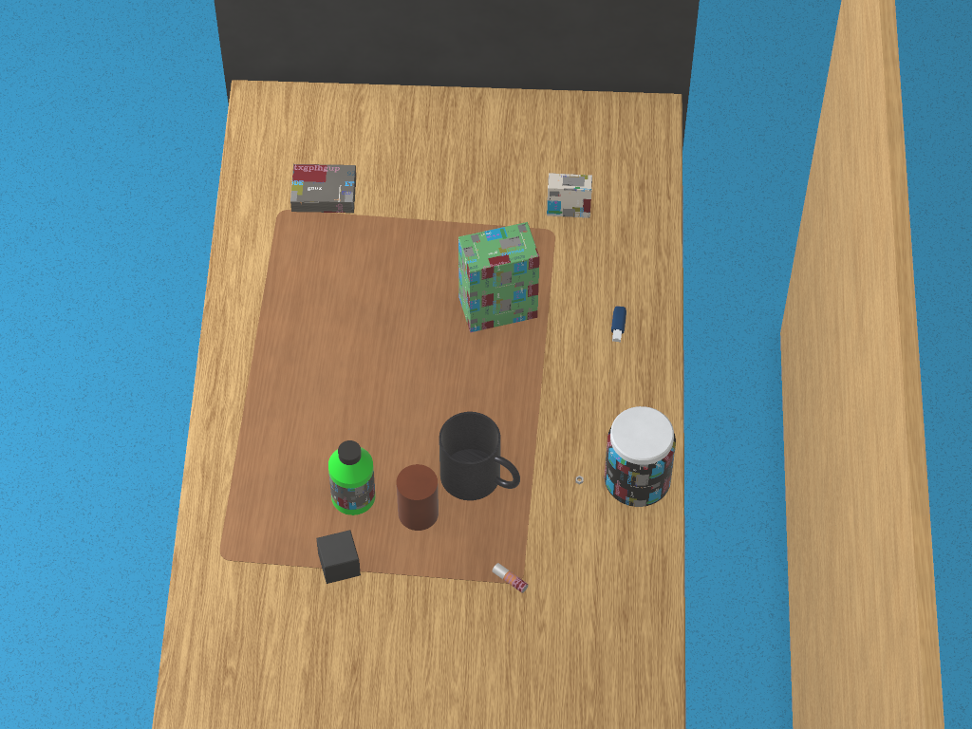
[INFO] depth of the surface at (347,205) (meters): 3.52
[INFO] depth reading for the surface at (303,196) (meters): 3.52
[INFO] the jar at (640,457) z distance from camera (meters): 3.17
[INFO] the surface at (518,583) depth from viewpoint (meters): 3.19
